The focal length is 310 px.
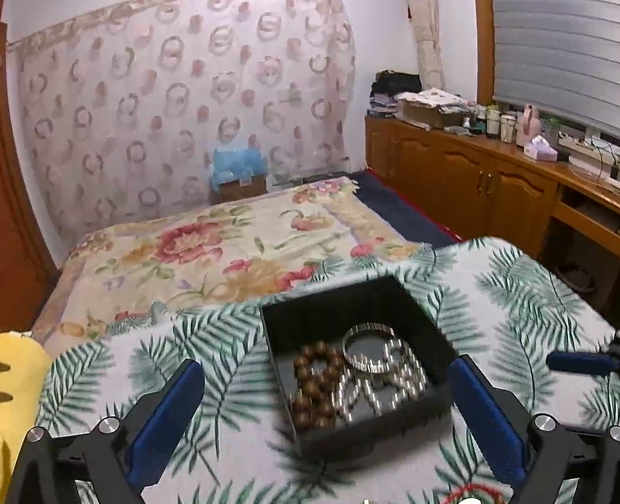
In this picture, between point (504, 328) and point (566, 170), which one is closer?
point (504, 328)

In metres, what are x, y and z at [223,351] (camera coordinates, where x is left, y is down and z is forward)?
(0.088, 0.098, 0.286)

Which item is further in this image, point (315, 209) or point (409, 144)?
point (409, 144)

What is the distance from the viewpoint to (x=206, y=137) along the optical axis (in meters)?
1.834

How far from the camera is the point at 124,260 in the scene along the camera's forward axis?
3.260 ft

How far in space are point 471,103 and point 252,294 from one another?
1.692 metres

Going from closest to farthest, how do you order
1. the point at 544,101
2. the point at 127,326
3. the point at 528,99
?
the point at 127,326 → the point at 544,101 → the point at 528,99

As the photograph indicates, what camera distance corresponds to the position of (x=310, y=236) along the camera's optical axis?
3.464ft

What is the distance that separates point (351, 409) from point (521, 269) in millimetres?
316

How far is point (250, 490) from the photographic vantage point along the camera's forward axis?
0.550 ft

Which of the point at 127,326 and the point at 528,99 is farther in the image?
the point at 528,99

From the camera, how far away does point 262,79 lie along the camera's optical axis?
69.67 inches

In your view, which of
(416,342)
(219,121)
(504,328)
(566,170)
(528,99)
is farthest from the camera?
(219,121)

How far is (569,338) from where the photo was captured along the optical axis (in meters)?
0.243

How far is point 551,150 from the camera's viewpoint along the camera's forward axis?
40.55 inches

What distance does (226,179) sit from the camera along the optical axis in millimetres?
1867

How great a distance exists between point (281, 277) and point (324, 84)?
63.72 inches

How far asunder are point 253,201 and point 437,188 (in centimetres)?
105.0

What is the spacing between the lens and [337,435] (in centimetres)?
16.3

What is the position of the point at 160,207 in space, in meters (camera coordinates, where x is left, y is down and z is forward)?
(1.023, -0.314, 1.898)

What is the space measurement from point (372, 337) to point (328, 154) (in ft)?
6.587

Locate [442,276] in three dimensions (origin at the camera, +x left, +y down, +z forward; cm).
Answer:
(-16.6, 3.0, 35.8)

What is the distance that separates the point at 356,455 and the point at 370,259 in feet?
2.169
